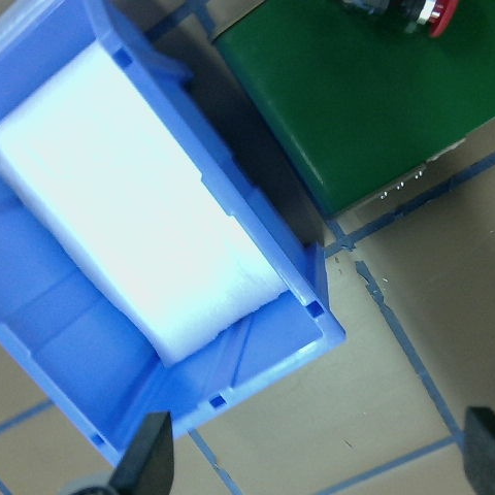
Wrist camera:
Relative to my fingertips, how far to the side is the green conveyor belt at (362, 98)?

0.045 m right, roughly.

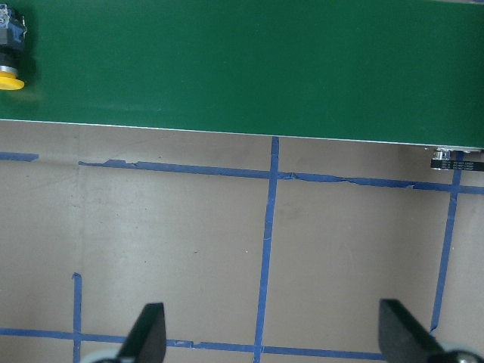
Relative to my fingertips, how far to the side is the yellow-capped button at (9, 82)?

0.247 m left, roughly.

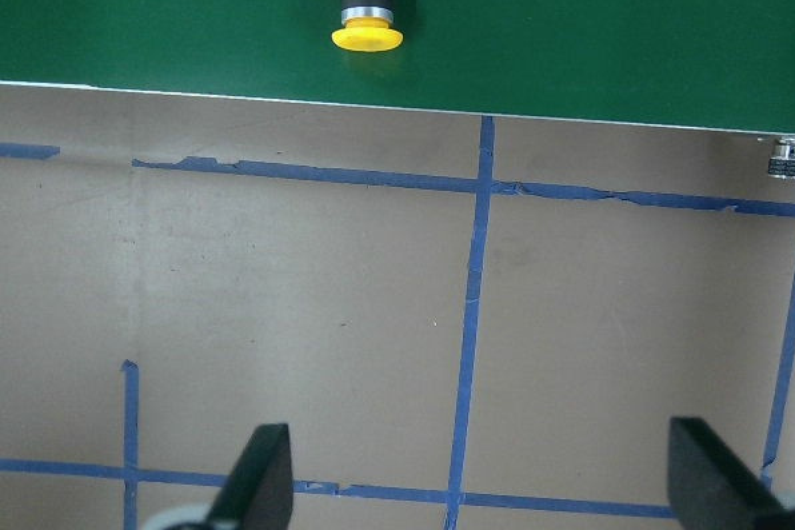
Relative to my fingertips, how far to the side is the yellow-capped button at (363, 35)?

0.048 m left, roughly.

